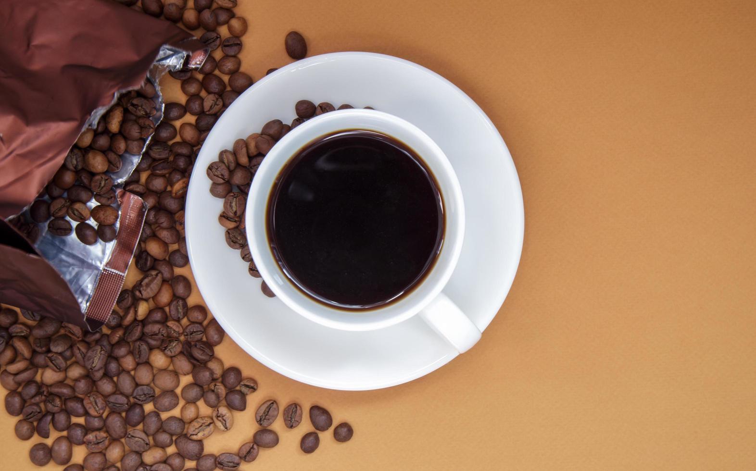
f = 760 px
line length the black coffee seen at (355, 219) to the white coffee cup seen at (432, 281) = 45 millimetres
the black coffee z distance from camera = 328 millimetres
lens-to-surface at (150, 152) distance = 365 millimetres
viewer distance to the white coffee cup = 309 millimetres
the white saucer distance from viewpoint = 331 millimetres
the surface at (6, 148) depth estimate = 309 millimetres
